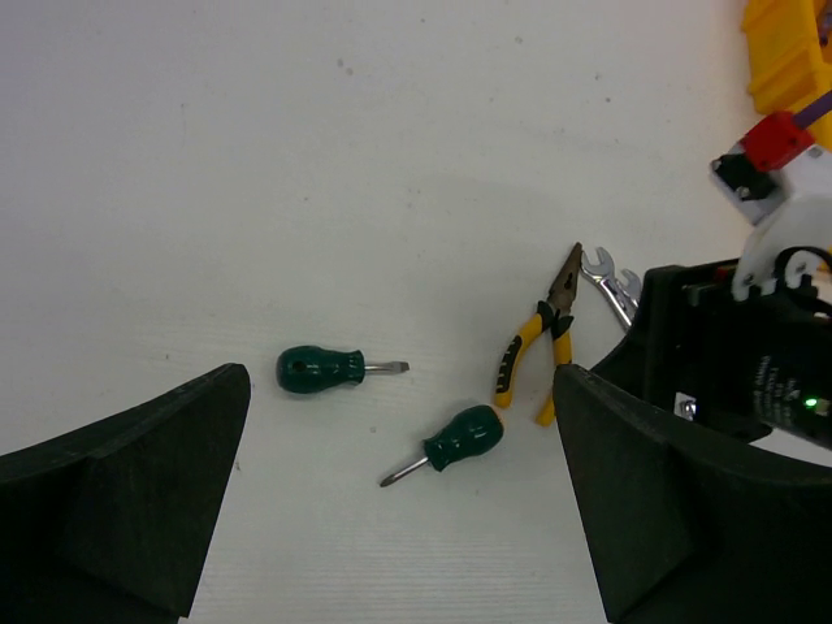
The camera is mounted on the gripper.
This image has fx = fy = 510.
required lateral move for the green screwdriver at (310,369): left
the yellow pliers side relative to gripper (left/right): right
